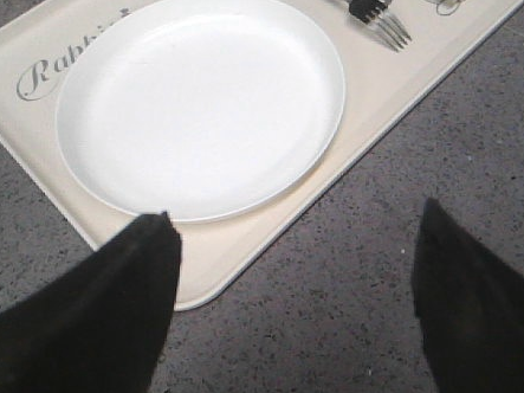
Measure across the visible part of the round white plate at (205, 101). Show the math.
True size: about 18.2 cm
Edge pixels: (57, 106), (342, 106)
Size in the image = 342 - 57 = 285 px
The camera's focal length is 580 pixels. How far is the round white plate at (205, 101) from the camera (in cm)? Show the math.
Distance from the camera = focal length * true size / size in the image = 580 * 18.2 / 285 = 37.0 cm
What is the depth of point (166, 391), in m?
0.29
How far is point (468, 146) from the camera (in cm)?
35.7
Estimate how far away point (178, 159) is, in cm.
36.0
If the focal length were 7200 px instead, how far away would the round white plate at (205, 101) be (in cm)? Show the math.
Distance from the camera = focal length * true size / size in the image = 7200 * 18.2 / 285 = 459.8 cm
